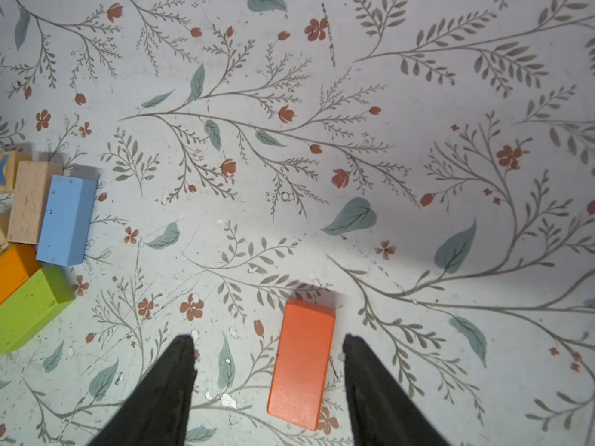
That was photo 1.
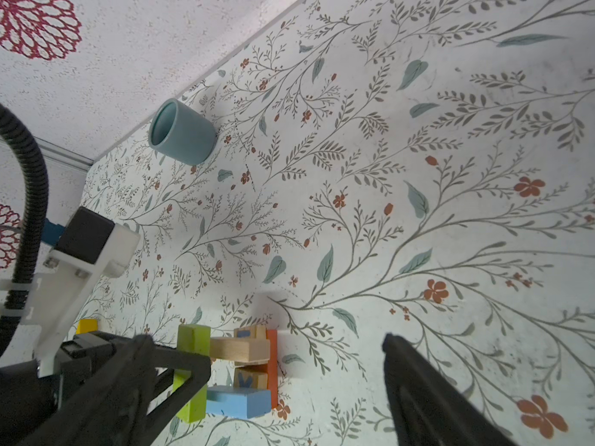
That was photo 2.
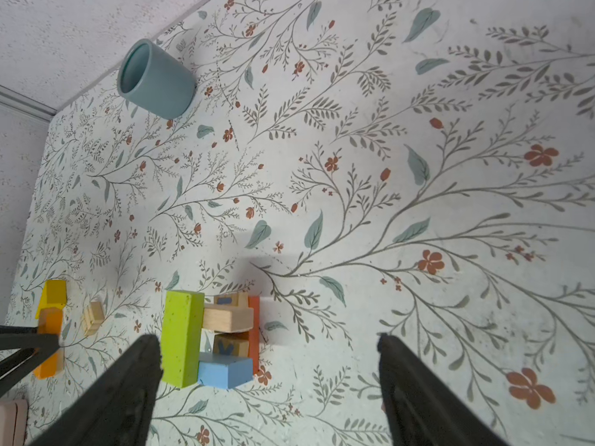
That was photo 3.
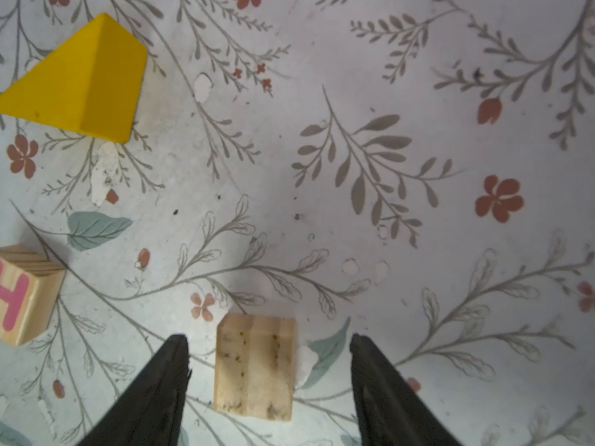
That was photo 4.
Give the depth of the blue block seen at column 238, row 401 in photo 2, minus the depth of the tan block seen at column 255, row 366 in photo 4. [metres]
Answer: 0.111 m
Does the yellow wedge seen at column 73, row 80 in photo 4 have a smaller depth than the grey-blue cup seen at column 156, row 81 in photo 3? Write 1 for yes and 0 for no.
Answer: 1
